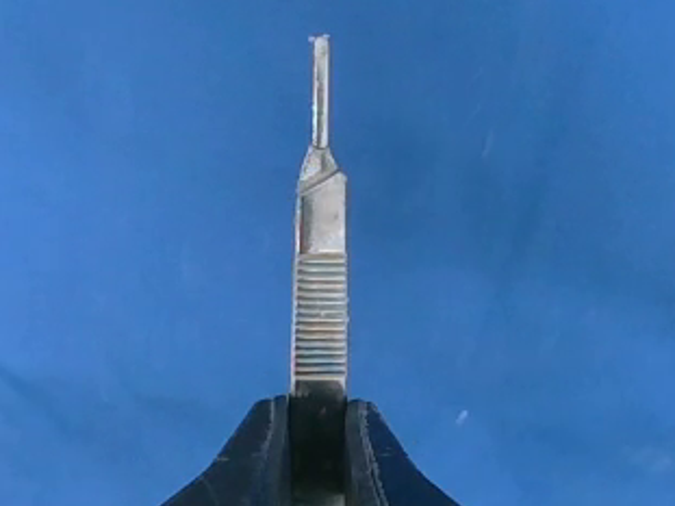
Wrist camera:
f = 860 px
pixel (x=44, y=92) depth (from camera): 23.3 cm
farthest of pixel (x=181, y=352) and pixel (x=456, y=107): pixel (x=181, y=352)
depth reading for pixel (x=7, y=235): 25.2 cm
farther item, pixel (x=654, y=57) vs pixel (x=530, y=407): pixel (x=530, y=407)
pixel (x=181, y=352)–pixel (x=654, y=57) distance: 14.7 cm
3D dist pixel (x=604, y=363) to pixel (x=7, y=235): 17.2 cm
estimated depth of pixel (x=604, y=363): 21.3 cm
